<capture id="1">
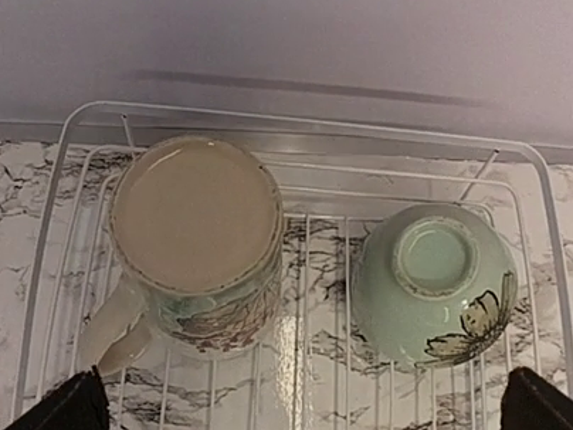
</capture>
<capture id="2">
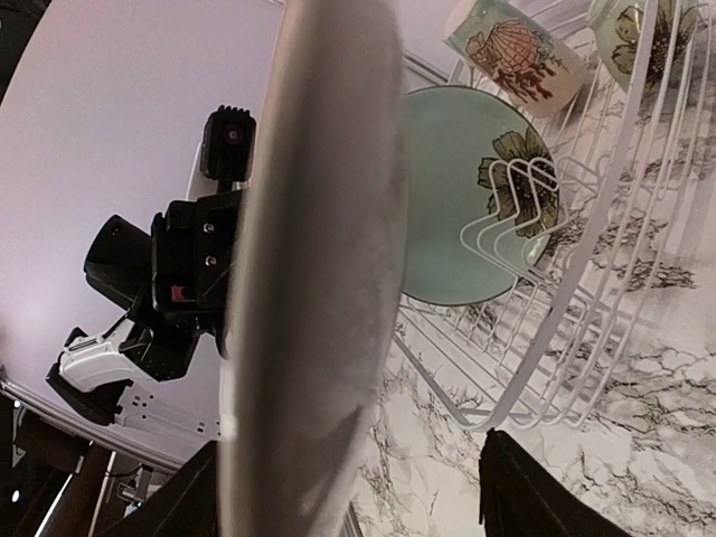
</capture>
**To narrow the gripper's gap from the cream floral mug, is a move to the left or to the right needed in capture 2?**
Right

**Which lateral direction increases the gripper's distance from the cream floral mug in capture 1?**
Right

